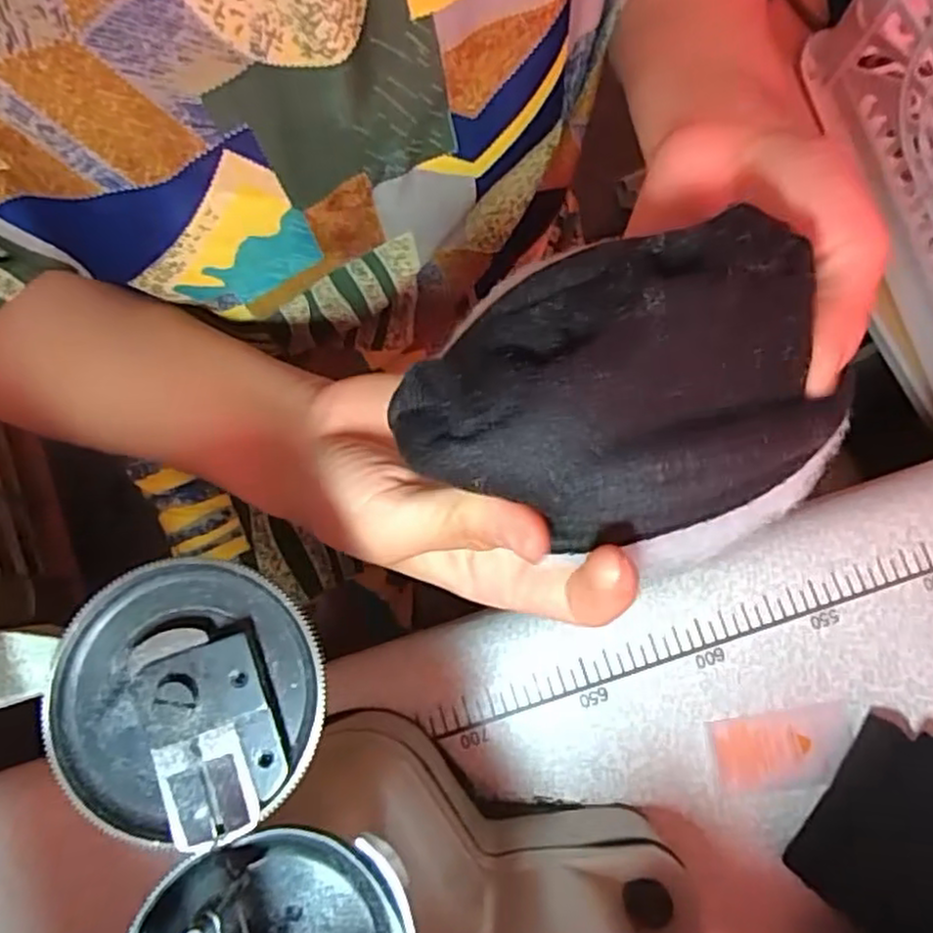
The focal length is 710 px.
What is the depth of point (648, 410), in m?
0.167
